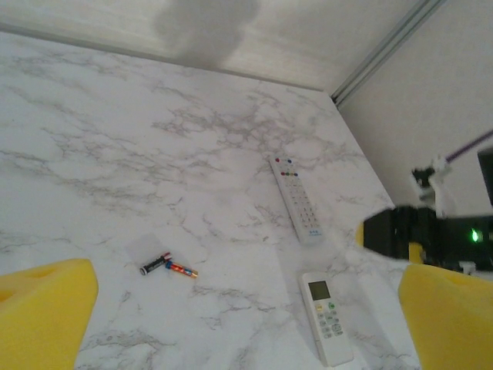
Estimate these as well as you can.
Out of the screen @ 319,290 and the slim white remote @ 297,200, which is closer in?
the screen
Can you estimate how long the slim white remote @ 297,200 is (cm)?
My estimate is 17.3 centimetres.
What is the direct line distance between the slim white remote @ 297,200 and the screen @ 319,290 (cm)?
They're about 15.6 centimetres apart.
